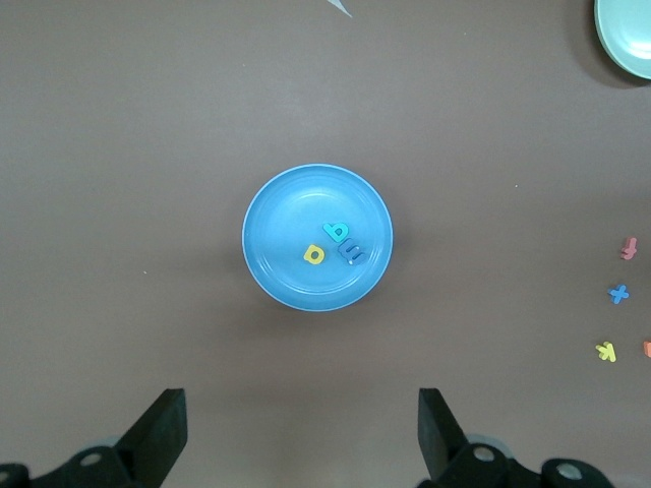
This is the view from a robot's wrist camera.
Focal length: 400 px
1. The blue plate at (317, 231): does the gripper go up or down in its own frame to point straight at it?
Up.
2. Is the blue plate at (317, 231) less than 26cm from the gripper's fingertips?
No.
